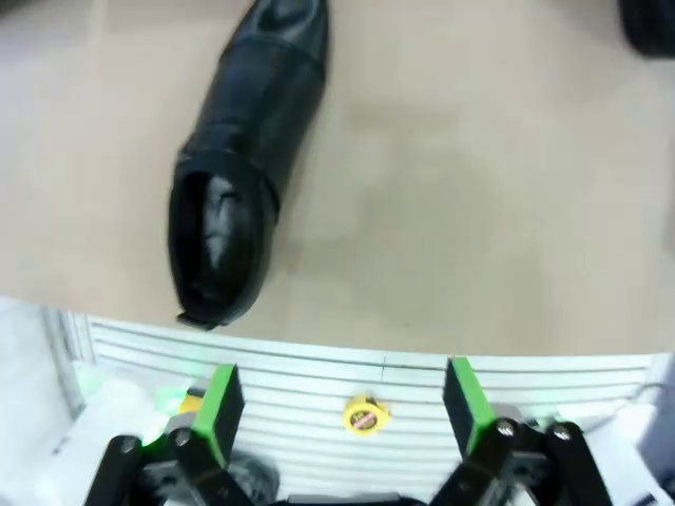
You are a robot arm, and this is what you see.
Are the camera and the spot at pixel [24, 212] separated by more than 200 millimetres?
a) No b) Yes

b

Are the camera and the spot at pixel [342, 50] separated by more than 150 millimetres?
a) No b) Yes

b

Are the camera and the spot at pixel [37, 454] separated by more than 500 millimetres?
a) Yes b) No

a

